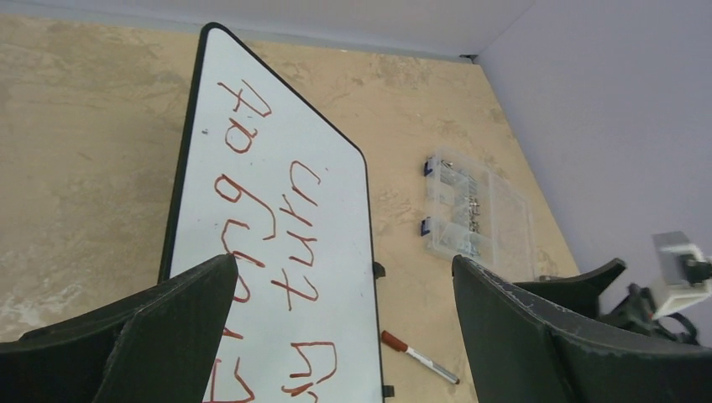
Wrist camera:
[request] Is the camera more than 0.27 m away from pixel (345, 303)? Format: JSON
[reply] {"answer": true}
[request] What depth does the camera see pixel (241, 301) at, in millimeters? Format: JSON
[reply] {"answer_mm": 277}
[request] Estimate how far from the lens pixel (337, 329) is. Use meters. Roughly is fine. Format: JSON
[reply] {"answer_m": 0.38}
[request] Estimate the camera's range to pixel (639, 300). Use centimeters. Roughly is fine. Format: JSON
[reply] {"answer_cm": 31}
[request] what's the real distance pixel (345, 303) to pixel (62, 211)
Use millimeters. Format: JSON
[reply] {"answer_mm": 310}
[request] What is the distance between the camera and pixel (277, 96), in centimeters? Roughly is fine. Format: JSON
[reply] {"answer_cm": 39}
